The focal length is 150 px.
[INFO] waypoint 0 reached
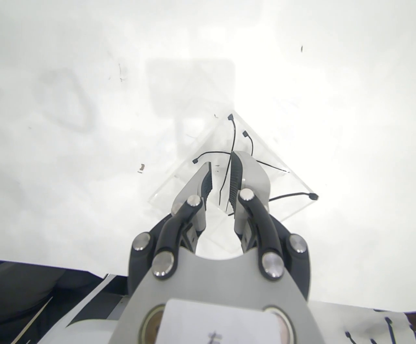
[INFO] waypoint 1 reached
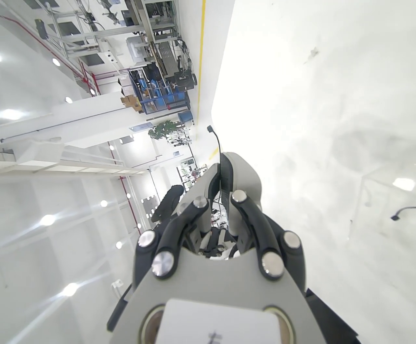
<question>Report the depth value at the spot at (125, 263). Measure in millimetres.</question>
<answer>4631 millimeters.</answer>
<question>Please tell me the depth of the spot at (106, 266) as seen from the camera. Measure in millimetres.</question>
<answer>Maybe 4084 millimeters.</answer>
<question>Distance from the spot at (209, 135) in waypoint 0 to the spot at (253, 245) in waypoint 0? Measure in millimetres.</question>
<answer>Roughly 92 millimeters.</answer>
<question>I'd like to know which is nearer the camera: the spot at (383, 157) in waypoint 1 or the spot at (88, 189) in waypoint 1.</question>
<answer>The spot at (383, 157) in waypoint 1 is closer.</answer>
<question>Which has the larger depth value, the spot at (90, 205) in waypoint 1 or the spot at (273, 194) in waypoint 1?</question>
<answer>It would be the spot at (90, 205) in waypoint 1.</answer>
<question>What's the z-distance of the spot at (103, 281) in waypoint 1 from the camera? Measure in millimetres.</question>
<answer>I'd estimate 3876 millimeters.</answer>
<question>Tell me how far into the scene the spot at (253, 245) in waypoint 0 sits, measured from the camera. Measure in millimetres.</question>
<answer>Its depth is about 70 millimeters.</answer>
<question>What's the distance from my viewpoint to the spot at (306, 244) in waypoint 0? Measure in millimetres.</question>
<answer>That's 71 millimeters.</answer>
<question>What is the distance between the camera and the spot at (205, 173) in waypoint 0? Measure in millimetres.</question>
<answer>107 millimeters, roughly.</answer>
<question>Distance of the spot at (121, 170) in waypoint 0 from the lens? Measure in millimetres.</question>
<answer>147 millimeters.</answer>
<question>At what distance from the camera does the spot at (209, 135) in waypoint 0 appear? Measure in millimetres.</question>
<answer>The camera is 131 millimeters from the spot at (209, 135) in waypoint 0.</answer>
